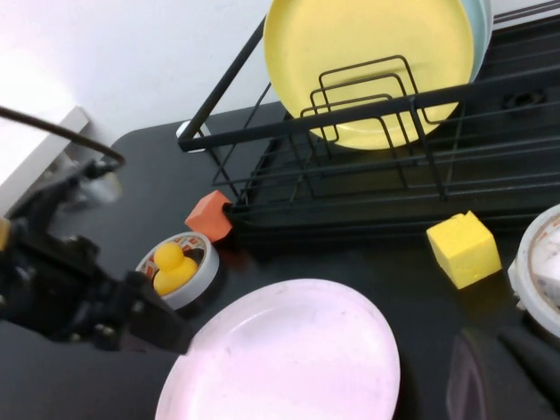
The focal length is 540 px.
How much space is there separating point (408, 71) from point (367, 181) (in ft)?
0.35

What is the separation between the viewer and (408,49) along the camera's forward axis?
0.51 metres

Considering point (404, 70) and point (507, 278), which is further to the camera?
point (404, 70)

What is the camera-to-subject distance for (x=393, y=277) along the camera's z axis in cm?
44.5

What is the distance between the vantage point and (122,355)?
499mm

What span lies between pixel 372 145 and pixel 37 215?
0.32 metres

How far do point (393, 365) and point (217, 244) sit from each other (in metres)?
0.25

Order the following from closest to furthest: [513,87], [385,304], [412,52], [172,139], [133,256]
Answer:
[513,87] < [385,304] < [412,52] < [133,256] < [172,139]

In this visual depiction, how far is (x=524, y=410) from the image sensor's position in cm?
8.4

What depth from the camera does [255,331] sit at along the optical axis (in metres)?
0.46

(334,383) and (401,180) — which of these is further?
(401,180)

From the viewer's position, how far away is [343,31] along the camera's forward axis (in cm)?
51.5

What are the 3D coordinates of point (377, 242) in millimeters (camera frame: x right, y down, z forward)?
(87, 29, 480)

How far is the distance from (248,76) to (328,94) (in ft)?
0.80

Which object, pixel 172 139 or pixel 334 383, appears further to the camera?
pixel 172 139

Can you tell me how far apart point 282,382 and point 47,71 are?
2.341 feet

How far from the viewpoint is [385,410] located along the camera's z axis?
357mm

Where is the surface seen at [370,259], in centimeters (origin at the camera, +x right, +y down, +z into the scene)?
(7.9, 4.3, 46.9)

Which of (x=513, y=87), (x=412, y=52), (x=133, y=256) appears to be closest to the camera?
(x=513, y=87)

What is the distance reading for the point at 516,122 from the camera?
514mm

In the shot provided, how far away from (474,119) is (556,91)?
0.08 meters

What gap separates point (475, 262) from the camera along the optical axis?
1.329 ft

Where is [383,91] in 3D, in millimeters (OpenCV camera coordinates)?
(101, -116, 532)
